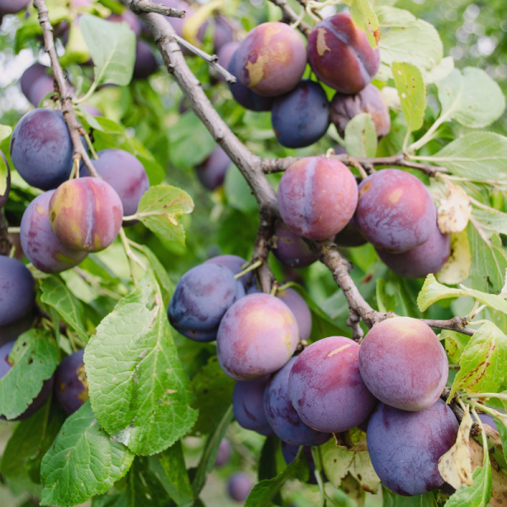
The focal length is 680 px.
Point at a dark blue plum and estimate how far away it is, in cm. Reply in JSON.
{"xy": [411, 446], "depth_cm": 27.5}
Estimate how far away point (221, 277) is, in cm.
35.1
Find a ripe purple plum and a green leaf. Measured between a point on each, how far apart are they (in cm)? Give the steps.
Ripe purple plum: pixel (403, 363), depth ≈ 26.8 cm
Green leaf: pixel (139, 373), depth ≈ 32.8 cm
Difference across the image ≈ 11.5 cm
Depth difference = 32.8 - 26.8 = 6.0 cm
Distance = √(difference across the image² + depth difference²) = √(11.5² + 6.0²) = 13.0 cm
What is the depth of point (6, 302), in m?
0.351
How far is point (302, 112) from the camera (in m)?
0.395
